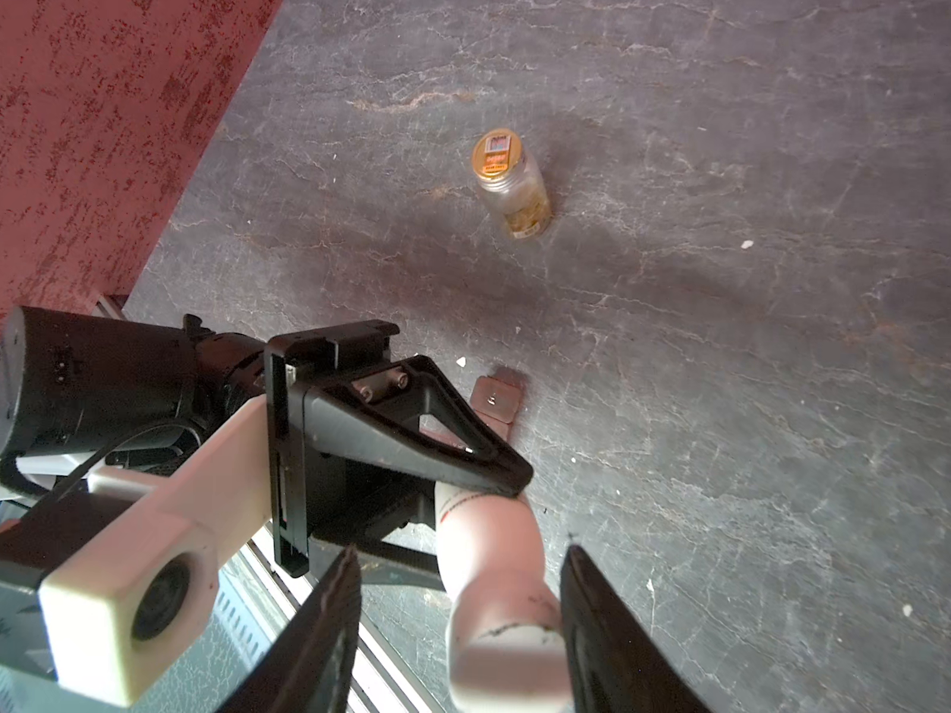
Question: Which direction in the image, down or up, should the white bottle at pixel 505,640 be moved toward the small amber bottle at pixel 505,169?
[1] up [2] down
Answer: [1]

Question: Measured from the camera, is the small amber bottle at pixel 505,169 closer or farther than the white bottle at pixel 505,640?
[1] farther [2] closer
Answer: [1]

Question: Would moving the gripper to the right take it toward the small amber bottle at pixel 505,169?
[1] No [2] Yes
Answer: [2]

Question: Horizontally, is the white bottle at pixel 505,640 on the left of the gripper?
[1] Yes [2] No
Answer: [2]

